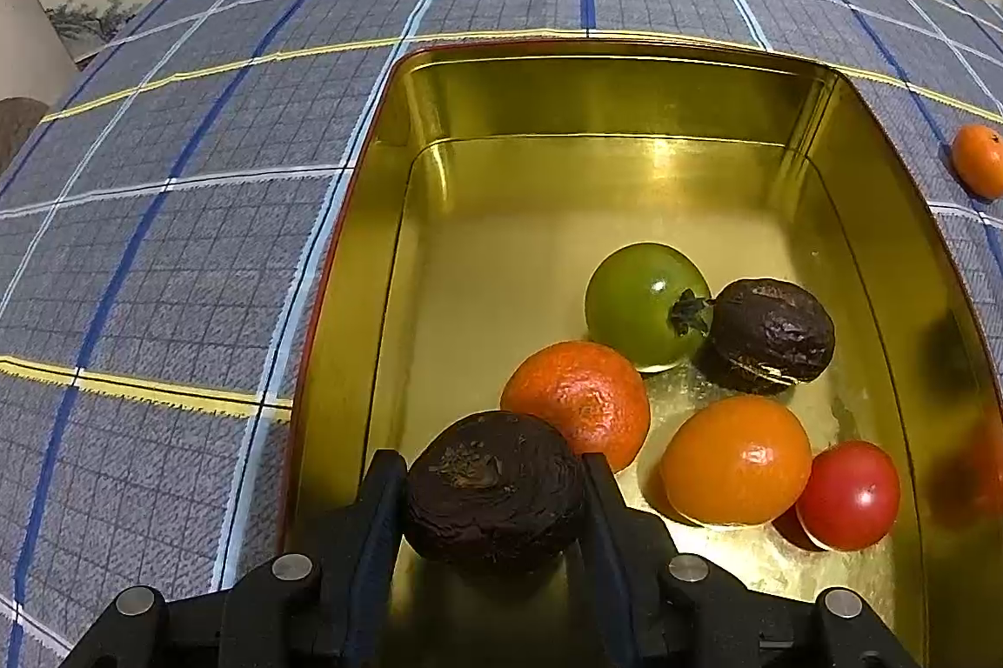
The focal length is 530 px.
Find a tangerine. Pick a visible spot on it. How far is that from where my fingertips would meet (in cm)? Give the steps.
Where the fingertips would meet: pixel (485, 465), depth ≈ 13.1 cm
Tangerine: pixel (583, 388), depth ≈ 12.6 cm
Forward = object depth − fingertip depth = 12.6 − 13.1 = -0.5 cm
Right of the fingertips ≈ 2.4 cm
Down from the fingertips ≈ -2.0 cm
Straight-line distance = √(forward² + right² + down²) = √((-0.5)² + 2.4² + (-2.0)²) = 3.2 cm
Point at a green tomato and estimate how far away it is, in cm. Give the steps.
Pixel: (637, 285)
Opposite edges: (596, 270), (702, 338)
Size in pixels = √((702 − 596)² + (338 − 270)²) = 126 px
True size ≈ 3.4 cm
Distance from the camera = focal length × true size / size in pixels = 530 × 3.4 / 126 = 14.3 cm
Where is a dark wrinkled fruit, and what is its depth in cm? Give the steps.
Pixel: (496, 485)
Opposite edges: (408, 484), (583, 499)
Size in pixels = √((583 − 408)² + (499 − 484)²) = 176 px
True size ≈ 3.5 cm
Distance from the camera = focal length × true size / size in pixels = 530 × 3.5 / 176 = 10.5 cm
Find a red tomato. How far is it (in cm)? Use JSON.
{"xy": [849, 501], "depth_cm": 10.8}
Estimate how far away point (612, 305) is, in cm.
13.8
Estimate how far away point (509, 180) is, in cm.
20.1
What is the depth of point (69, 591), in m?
0.133
